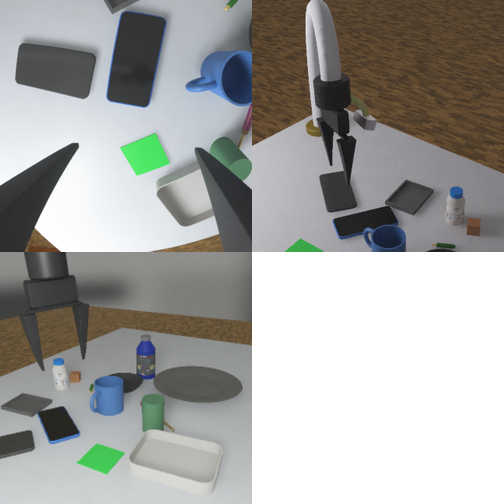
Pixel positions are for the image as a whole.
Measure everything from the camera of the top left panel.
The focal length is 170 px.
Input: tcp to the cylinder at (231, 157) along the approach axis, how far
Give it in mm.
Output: Around 111mm to go.
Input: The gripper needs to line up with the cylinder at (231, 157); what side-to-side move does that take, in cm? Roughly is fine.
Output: 14cm right, more or less.
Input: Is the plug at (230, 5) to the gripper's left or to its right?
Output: Right, judging by the image.
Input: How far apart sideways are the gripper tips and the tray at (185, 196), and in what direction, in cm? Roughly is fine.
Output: 9cm right or so.
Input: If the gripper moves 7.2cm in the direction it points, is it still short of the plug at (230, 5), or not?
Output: yep
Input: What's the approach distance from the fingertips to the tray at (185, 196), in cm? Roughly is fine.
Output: 17cm.
